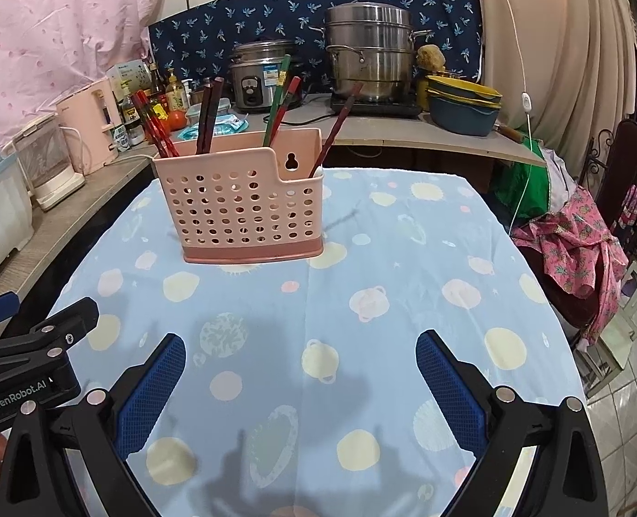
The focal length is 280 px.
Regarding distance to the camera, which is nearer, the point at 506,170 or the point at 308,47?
the point at 506,170

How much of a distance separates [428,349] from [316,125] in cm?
73.3

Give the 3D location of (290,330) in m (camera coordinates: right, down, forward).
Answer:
(-0.026, 0.070, 0.269)

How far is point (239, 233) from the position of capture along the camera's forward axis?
1.051 ft

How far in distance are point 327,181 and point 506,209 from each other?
68.3 cm

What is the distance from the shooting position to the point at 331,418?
0.205 m

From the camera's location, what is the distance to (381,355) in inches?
9.69

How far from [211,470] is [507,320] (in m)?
0.324

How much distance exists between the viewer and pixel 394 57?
2.140 ft

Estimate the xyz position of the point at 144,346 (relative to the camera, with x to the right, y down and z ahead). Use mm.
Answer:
(-183, 94, 251)

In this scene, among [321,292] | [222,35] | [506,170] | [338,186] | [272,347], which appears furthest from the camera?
[222,35]

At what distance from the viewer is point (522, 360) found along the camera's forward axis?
22.4 cm

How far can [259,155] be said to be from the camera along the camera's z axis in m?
0.260

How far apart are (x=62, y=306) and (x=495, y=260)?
0.611m

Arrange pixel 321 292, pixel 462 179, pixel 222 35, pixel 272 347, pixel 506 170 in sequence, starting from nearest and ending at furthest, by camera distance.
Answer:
1. pixel 272 347
2. pixel 321 292
3. pixel 462 179
4. pixel 506 170
5. pixel 222 35

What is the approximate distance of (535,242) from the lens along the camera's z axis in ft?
2.447

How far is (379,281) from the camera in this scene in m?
0.315

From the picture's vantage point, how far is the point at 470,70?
0.799m

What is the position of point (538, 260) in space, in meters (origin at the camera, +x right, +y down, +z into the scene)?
(0.701, 0.009, 0.709)

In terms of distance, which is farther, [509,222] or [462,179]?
[509,222]

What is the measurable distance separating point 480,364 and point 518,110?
1124 mm

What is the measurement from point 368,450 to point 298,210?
0.249m

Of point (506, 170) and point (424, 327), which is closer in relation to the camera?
point (424, 327)
